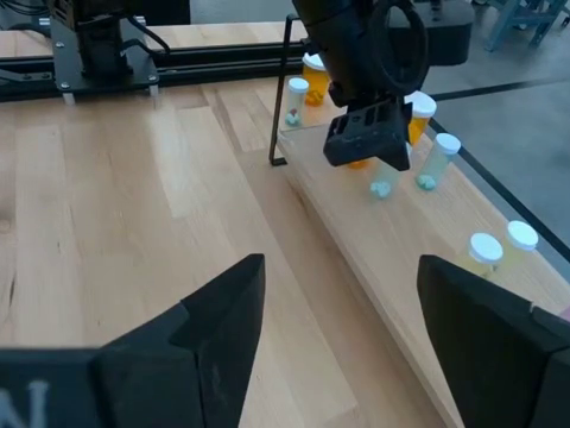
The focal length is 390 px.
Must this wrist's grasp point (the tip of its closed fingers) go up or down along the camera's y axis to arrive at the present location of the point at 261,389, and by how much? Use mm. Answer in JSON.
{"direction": "down", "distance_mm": 124}

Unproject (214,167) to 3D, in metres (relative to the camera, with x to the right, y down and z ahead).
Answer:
(-0.085, -0.057, 0.472)

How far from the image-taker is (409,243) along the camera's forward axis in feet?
1.22

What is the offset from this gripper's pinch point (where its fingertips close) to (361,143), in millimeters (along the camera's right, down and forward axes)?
(37, -65, 153)

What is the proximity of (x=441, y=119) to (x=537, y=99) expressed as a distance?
0.94 metres

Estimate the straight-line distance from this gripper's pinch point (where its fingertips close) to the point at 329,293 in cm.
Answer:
27.5

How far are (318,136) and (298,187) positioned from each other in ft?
0.22

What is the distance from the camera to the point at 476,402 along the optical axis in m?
0.08

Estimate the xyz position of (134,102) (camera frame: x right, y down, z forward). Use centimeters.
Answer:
(-20.6, -15.3, 53.5)

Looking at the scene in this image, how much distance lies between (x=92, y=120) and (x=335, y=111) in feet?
1.11

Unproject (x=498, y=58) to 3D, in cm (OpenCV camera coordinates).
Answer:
(170.2, -123.6, 293.6)

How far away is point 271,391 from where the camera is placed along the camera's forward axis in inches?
12.22

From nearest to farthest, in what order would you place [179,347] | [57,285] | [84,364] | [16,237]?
[84,364] < [179,347] < [57,285] < [16,237]

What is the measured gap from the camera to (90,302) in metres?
0.34

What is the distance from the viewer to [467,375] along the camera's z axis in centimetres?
8.0

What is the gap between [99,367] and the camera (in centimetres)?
3.7

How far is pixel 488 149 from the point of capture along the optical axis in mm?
2092

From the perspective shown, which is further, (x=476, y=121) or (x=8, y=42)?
(x=476, y=121)

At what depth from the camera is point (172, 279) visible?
36.6cm

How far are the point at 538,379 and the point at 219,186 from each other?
41.4 cm

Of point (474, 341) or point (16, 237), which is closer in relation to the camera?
point (474, 341)

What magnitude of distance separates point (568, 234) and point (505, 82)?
1.46 meters

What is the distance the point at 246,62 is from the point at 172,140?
215 mm

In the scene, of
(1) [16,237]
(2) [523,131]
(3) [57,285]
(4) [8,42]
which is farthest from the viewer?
(2) [523,131]

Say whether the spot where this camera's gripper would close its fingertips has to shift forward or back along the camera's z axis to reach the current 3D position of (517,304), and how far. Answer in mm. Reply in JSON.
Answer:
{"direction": "back", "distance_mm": 34}

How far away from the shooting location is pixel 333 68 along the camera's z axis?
0.30 metres

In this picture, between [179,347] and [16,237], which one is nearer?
[179,347]
